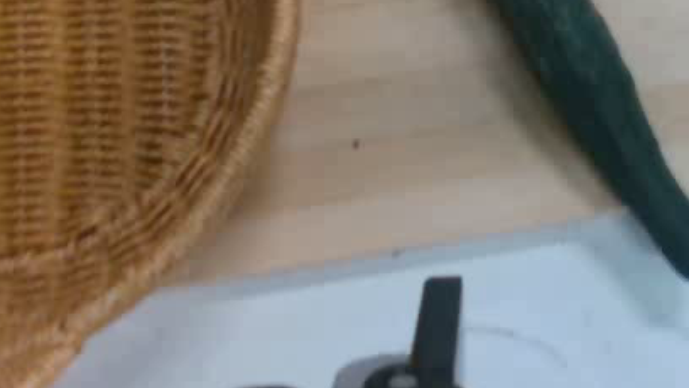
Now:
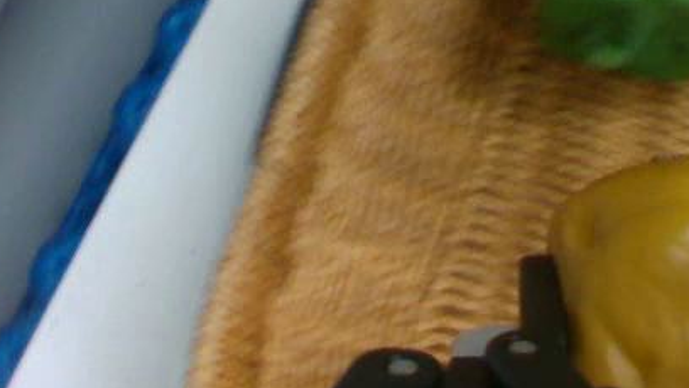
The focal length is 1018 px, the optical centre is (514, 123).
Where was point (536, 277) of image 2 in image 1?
out of view
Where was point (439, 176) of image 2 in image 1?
out of view
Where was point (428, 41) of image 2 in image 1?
out of view
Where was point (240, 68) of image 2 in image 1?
out of view
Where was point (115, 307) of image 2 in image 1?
out of view
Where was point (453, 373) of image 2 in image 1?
on the gripper
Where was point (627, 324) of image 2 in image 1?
out of view
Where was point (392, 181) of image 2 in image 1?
out of view
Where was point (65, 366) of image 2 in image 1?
out of view
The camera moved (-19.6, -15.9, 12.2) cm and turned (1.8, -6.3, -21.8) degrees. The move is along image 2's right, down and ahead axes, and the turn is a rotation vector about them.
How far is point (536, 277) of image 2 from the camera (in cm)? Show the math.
Same point in image 1: out of view, so can't triangulate
Estimated depth ≈ 17.1 cm
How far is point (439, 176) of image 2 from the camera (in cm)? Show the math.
Same point in image 1: out of view, so can't triangulate
Estimated depth ≈ 33.6 cm
